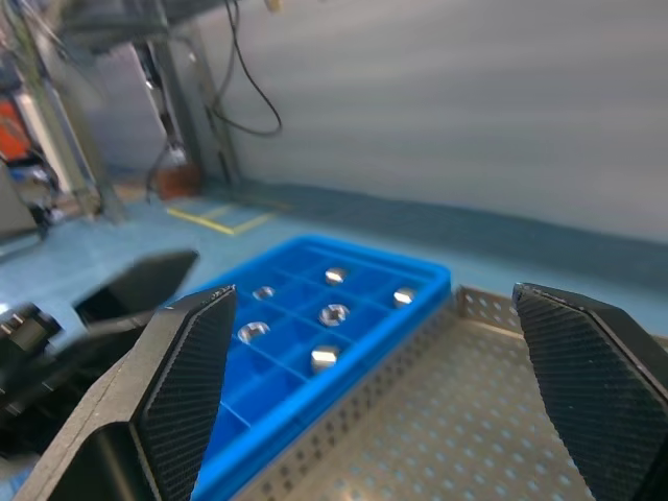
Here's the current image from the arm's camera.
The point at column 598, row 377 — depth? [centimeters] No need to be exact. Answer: About 7 cm.
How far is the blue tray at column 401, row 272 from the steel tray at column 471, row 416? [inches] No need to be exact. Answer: I get 6 in.
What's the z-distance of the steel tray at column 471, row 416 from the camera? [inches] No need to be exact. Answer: It's roughly 13 in from the lens.
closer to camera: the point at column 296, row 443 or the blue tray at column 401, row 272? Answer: The point at column 296, row 443 is closer to the camera.
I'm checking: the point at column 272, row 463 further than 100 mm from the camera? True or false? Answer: true
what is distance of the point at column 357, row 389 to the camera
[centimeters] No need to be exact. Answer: 33 cm, roughly.
